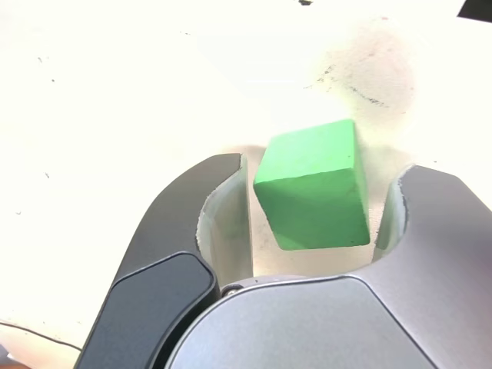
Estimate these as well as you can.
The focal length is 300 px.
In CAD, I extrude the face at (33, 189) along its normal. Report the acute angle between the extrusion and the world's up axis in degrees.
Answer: 0
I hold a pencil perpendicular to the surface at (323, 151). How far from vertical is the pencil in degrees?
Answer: 89
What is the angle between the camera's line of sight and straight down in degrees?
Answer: 40
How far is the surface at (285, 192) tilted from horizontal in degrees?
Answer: 4
